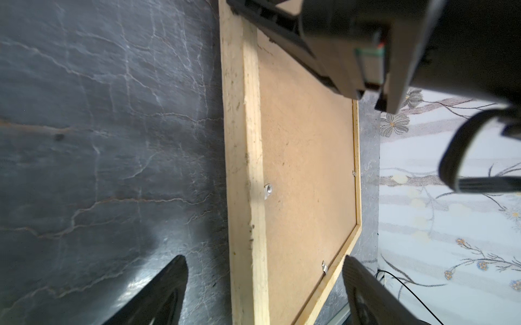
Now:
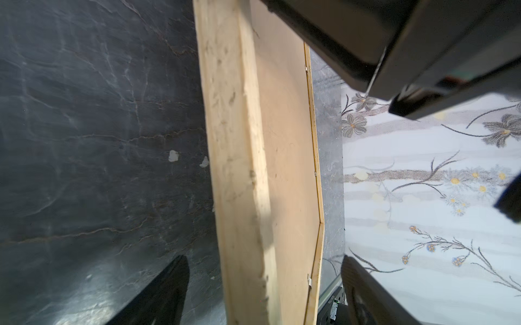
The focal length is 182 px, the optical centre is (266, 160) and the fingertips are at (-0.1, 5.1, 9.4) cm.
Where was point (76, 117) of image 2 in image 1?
[161, 96]
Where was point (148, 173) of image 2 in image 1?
[212, 152]
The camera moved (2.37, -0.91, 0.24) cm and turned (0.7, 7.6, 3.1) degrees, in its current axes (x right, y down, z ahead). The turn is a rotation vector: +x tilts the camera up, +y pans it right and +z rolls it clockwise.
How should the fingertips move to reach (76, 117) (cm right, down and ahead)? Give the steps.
Match in image 1: (161, 96)
Lens distortion: small
Corrected for the turn = (161, 96) rotated by (-0.7, -7.6, -3.1) degrees = (123, 100)
Disparity in x = 123 - 76 = 47 px
Pixels from centre = 123 - 266 = -143 px
Depth = (focal length × move right - pixels from centre × move ahead) / disparity = (182 × 2.37 - (-143) × 0.24) / 47 = (431.34 - (-34.32)) / 47 = 465.66 / 47 = 9.9 cm
Right of the camera ≈ -10.4 cm
Down from the camera ≈ -2.2 cm
Offset = (right, down, depth) - fingertips = (-10.4, -2.2, 9.9) - (-0.1, 5.1, 9.4) = (-10.3, -7.3, 0.5) cm
Would the fingertips close on that exact spot? no
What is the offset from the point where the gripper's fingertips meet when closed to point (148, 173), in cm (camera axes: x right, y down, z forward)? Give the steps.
Match in image 1: (212, 152)
Lens distortion: small
Corrected for the turn = (212, 152) rotated by (-0.7, -7.6, -3.1) degrees = (184, 158)
Disparity in x = 184 - 148 = 36 px
Pixels from centre = 184 - 266 = -82 px
Depth = (focal length × move right - pixels from centre × move ahead) / disparity = (182 × 2.37 - (-82) × 0.24) / 36 = (431.34 - (-19.68)) / 36 = 451.02 / 36 = 12.5 cm
Right of the camera = (x - centre x) × depth / focal length = (148 - 266) × 12.5 / 182 = -8.1 cm
Down from the camera = (y - centre y) × depth / focal length = (173 - 160) × 12.5 / 182 = 0.9 cm
Offset = (right, down, depth) - fingertips = (-8.1, 0.9, 12.5) - (-0.1, 5.1, 9.4) = (-8.0, -4.2, 3.1) cm
Would the fingertips close on that exact spot? no
